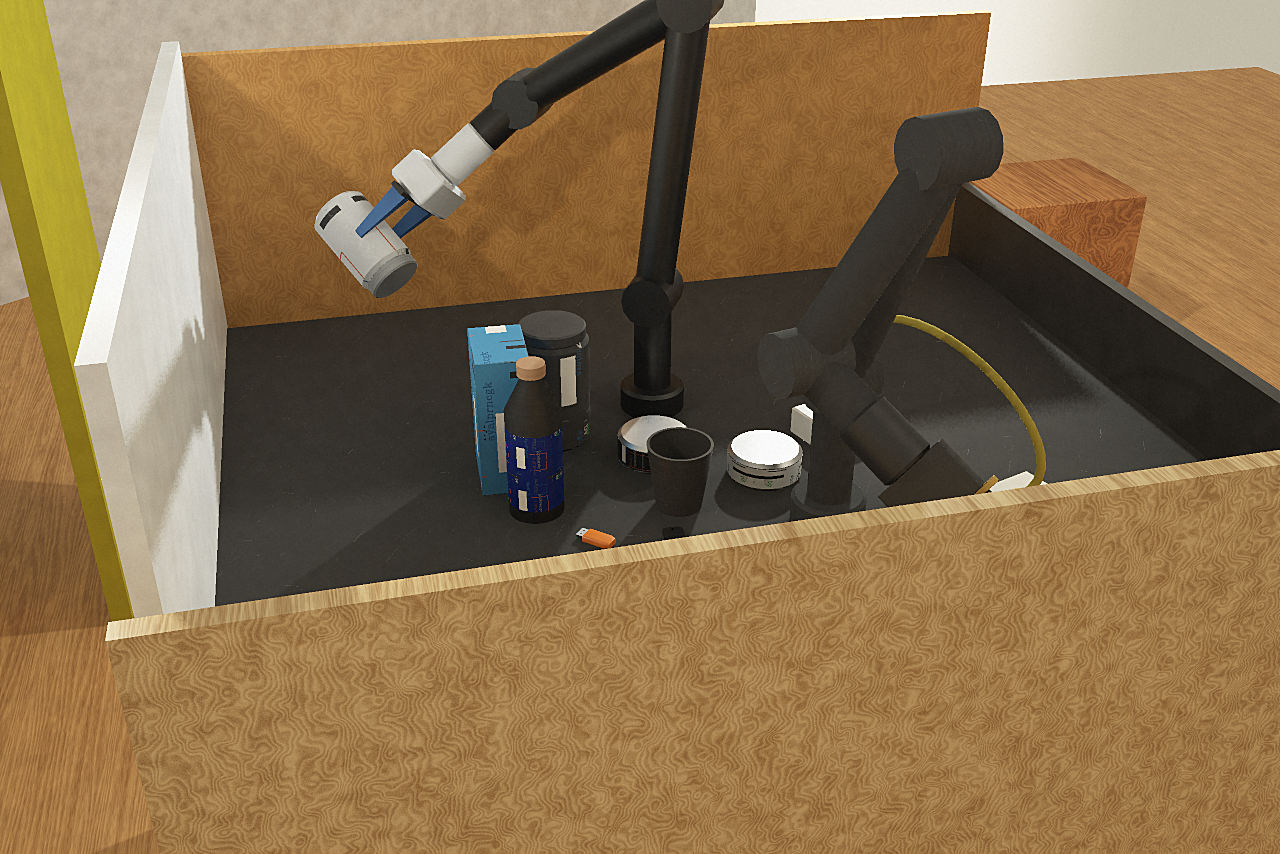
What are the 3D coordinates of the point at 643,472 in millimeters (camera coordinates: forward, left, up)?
(1465, -4, -52)

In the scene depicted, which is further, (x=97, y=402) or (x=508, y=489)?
(x=508, y=489)

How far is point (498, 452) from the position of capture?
1.40m

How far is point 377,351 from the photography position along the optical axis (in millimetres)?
1744

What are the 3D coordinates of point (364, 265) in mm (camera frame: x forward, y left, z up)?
(1569, 339, 199)

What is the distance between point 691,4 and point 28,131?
1.44m

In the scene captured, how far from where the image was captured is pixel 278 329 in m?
1.80

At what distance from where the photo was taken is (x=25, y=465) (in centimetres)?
316.8

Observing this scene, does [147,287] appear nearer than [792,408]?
Yes

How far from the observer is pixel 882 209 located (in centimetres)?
108.9

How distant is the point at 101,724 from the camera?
2366 millimetres

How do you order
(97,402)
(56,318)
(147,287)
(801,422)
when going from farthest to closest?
(56,318) → (801,422) → (147,287) → (97,402)

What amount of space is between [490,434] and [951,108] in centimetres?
98.0

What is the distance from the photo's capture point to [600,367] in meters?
1.70

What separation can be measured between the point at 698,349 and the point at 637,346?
8.60 inches

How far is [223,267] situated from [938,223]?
1.07 m

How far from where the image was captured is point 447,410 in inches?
62.96
